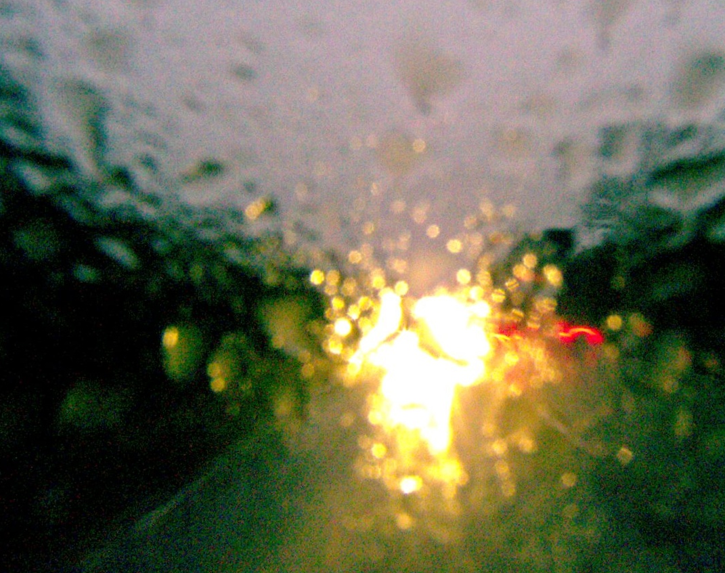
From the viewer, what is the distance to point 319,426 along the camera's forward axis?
921 cm

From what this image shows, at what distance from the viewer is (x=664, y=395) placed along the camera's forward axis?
1065 centimetres

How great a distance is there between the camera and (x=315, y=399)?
12.4m

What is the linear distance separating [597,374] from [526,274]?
13.6 feet

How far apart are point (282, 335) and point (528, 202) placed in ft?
53.5

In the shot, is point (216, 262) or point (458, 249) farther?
point (216, 262)

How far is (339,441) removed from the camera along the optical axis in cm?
793

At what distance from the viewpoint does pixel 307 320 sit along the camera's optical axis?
113ft

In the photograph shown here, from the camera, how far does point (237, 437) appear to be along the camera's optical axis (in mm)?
8775

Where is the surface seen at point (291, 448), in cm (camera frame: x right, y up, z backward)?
(-88, -202, -772)

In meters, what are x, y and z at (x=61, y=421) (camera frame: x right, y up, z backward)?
(-7.49, -3.41, -16.08)

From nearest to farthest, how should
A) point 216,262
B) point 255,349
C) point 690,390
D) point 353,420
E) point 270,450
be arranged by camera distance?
1. point 270,450
2. point 353,420
3. point 690,390
4. point 255,349
5. point 216,262

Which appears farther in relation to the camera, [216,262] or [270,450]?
[216,262]

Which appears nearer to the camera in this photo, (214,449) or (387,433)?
(214,449)

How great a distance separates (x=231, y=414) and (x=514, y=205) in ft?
35.0

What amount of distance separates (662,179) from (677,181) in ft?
16.5

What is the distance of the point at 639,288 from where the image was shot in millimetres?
27229

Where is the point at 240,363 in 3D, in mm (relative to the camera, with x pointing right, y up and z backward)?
(-4090, -2628, -21265)

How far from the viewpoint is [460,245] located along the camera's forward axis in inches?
707

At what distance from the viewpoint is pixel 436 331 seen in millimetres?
27692

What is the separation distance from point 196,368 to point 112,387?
7.30 metres

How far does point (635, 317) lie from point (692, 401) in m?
19.8

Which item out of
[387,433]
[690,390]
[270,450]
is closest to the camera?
[270,450]
